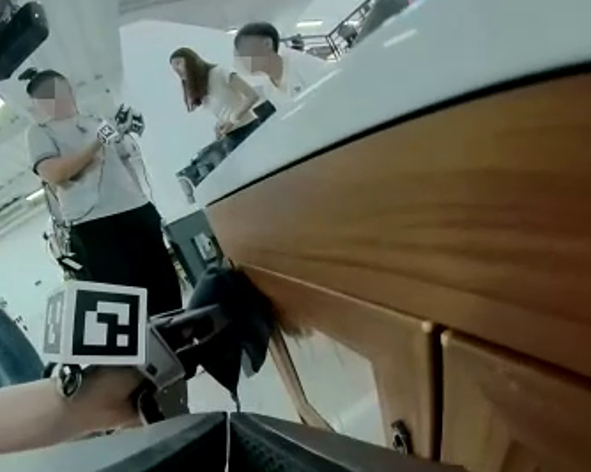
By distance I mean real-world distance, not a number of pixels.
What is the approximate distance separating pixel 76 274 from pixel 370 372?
1361 millimetres

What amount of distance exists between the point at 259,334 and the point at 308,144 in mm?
256

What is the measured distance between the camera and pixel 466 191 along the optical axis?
68 mm

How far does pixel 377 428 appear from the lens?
175 mm

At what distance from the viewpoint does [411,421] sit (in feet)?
0.41

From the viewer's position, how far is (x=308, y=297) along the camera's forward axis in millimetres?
184

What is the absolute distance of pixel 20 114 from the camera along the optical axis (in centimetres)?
206.8

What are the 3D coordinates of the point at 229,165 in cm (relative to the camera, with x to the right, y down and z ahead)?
(-4.7, -5.3, 19.5)

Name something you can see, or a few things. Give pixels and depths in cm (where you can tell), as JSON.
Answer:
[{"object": "cloth", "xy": [234, 315], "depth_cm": 29.4}, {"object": "cabinet doors", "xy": [522, 373]}]

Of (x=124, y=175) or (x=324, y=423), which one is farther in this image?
(x=124, y=175)

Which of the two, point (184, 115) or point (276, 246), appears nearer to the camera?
point (276, 246)

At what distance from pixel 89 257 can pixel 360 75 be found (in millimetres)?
1276

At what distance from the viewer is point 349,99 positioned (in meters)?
0.09

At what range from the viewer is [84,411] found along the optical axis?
0.475 ft

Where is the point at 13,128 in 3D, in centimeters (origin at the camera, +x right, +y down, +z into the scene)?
(-324.8, -152.9, 209.9)

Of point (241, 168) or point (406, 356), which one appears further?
point (241, 168)

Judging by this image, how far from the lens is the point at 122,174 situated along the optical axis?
1128 mm

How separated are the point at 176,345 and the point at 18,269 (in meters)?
6.37
